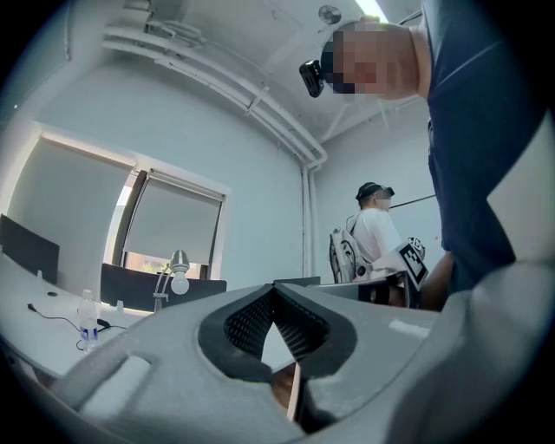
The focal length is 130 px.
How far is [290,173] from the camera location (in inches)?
74.03

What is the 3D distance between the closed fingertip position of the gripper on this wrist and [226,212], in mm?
1095

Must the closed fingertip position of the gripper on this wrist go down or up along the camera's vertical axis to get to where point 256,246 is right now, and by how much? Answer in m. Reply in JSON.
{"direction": "down", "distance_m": 0.187}

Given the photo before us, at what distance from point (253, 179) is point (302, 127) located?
3.280 ft

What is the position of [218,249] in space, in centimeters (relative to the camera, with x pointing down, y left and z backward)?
(23.8, 47.7, -102.5)

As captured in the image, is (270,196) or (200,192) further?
(270,196)

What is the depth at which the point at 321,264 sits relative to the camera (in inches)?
66.10

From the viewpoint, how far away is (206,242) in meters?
1.09

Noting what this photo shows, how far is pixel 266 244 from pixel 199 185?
861mm

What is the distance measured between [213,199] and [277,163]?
3.268 ft

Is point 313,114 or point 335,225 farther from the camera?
point 313,114

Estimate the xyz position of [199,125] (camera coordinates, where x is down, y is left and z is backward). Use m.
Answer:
(-0.942, 0.760, -1.006)

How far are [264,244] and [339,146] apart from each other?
211.5cm

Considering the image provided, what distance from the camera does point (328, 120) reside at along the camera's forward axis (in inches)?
78.80

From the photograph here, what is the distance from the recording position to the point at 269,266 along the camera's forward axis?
1239 millimetres

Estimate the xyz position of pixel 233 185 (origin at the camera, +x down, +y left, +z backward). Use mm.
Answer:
(-333, 397, -1162)

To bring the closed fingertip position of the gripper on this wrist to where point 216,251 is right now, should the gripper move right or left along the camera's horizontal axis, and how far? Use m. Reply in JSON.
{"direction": "left", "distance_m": 0.530}

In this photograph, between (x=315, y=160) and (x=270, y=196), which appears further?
(x=315, y=160)

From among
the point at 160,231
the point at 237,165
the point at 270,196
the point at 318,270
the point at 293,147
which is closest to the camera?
the point at 160,231

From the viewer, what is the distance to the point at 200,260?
1017mm

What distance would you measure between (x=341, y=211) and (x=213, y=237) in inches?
63.42

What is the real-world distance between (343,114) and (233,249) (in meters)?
2.81

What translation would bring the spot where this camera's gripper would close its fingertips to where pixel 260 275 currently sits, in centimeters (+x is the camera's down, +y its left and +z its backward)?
(45.0, 15.4, -104.0)

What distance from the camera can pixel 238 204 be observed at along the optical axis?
3.787ft

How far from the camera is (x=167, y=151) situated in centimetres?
78.5

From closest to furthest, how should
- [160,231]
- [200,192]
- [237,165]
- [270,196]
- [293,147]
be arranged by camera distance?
[160,231], [200,192], [237,165], [270,196], [293,147]

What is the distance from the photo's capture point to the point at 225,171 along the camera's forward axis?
1126 mm
